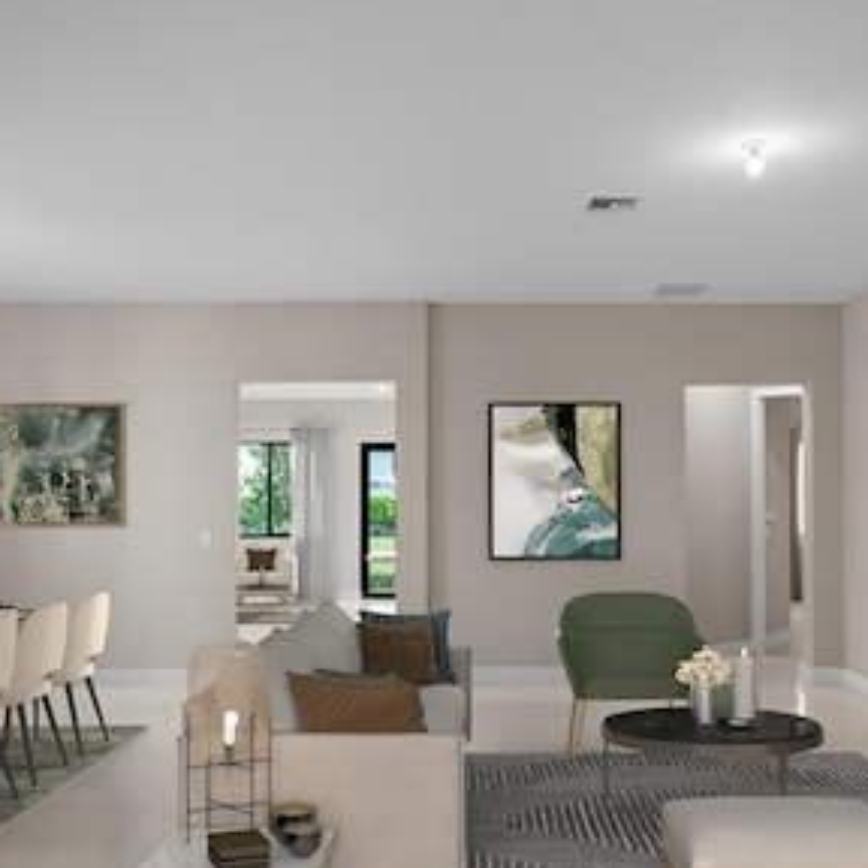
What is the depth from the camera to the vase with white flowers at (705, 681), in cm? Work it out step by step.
Edge pixels: (705, 644), (705, 727)
True span across the view ≈ 35.0 cm
Span in pixels = 727 - 644 = 83 px
Focal length ≈ 1230 px
Depth = focal length * true span / span in pixels = 1230 * 35.0 / 83 = 518.7 cm
